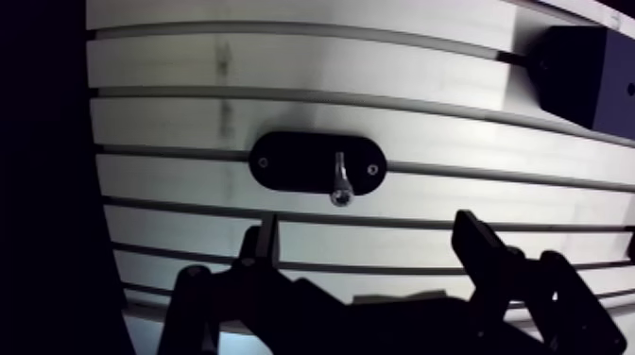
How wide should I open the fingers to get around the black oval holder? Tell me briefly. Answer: Around 44 mm, I'd say.
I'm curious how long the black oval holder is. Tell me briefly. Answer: Somewhere around 104 mm.
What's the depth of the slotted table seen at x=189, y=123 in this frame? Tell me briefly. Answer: Roughly 273 mm from the viewpoint.
